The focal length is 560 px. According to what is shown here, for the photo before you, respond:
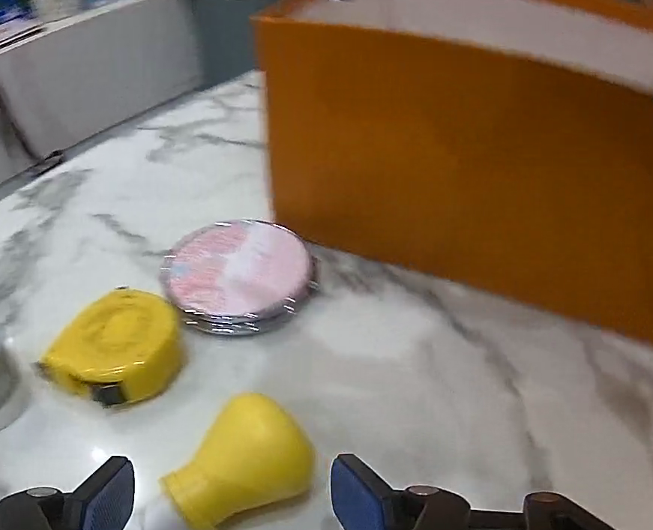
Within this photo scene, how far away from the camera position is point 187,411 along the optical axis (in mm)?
211

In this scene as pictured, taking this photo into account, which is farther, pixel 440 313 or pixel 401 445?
pixel 440 313

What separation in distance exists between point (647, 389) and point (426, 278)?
0.397 feet

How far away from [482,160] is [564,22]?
0.213m

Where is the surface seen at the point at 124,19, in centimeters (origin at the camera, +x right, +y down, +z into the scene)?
(-46.0, -61.1, 120.4)

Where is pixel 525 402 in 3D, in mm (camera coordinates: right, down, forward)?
(84, 54, 216)

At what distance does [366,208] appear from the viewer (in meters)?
0.265

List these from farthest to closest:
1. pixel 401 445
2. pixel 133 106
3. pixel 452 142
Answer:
1. pixel 133 106
2. pixel 452 142
3. pixel 401 445

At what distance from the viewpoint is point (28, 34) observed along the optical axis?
3.529 feet

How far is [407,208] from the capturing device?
0.255m

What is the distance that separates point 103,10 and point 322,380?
1259 mm

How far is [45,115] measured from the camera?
1.149 meters

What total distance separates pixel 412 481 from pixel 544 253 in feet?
0.382

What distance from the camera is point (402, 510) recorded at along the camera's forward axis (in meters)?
0.102

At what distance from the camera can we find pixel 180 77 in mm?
1404

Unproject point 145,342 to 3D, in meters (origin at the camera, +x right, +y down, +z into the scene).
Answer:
(-0.072, 0.030, 0.212)

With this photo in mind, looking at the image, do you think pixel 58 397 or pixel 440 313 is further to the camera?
pixel 440 313

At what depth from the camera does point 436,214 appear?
0.822 ft

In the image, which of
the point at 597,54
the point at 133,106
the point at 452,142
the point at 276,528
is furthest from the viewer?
the point at 133,106

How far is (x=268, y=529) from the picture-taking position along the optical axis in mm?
173

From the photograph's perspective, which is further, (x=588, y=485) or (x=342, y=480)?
(x=588, y=485)

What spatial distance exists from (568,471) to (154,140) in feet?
1.111

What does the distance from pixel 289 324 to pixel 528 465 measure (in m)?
0.120
